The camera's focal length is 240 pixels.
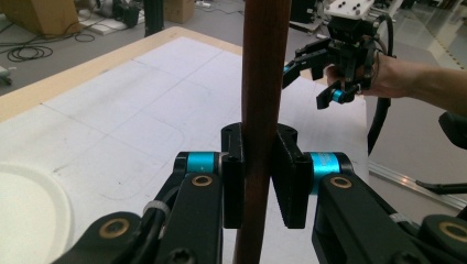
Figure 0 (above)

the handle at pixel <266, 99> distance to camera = 8 centimeters
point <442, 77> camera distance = 36 centimeters
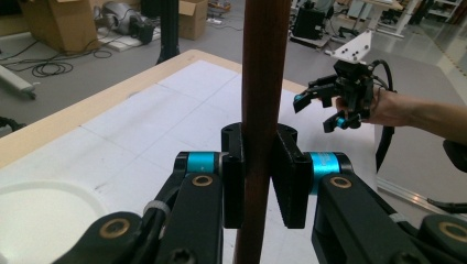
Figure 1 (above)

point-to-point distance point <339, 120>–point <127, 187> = 35 centimeters
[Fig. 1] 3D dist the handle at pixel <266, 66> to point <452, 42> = 598 centimeters
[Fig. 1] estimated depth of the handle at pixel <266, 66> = 8 centimeters
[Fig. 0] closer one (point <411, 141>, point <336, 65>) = point <336, 65>
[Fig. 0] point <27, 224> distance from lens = 23 centimeters
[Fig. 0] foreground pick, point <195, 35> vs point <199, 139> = point <199, 139>
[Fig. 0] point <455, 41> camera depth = 389 centimeters
